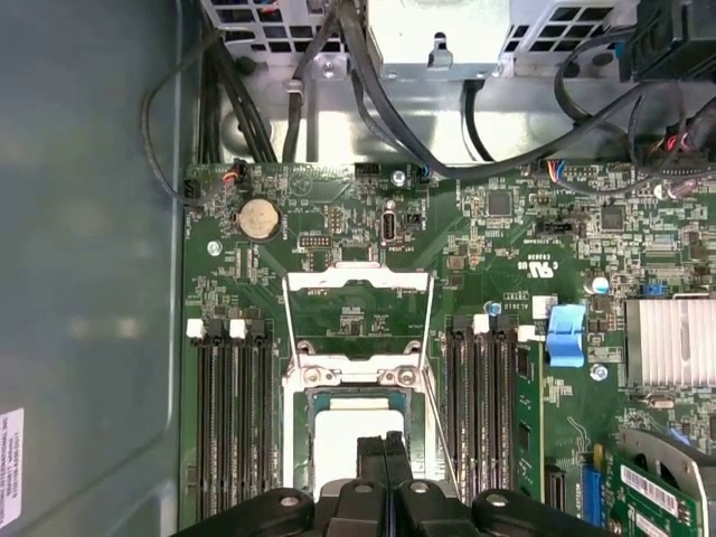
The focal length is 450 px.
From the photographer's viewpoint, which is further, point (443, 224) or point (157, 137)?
point (443, 224)

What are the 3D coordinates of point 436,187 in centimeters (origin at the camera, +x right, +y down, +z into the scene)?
(4.2, -4.4, 22.8)

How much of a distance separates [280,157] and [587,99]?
174 mm

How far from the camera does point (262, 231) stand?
22.2 cm

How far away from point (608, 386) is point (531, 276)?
0.219 ft

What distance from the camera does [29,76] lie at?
0.124 meters

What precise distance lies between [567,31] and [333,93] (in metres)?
0.123

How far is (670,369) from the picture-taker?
0.213 meters

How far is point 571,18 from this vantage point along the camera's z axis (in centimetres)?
20.8

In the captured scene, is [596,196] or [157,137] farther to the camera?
[596,196]

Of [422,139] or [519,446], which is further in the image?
[422,139]

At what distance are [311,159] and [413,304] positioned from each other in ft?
0.319

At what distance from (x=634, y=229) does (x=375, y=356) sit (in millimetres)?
148

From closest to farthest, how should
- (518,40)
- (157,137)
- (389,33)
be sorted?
(389,33) → (157,137) → (518,40)

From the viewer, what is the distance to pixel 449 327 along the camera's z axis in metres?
0.222

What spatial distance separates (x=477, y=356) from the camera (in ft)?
0.717

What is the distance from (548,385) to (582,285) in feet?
0.175

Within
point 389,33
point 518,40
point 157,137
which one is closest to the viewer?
point 389,33

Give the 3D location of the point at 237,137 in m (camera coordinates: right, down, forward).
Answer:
(-0.066, -0.076, 0.247)

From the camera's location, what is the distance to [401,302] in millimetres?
225

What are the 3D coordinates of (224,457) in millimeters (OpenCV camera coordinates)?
(-65, 91, 219)

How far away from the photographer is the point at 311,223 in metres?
0.228

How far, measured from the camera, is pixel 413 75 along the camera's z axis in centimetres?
15.7
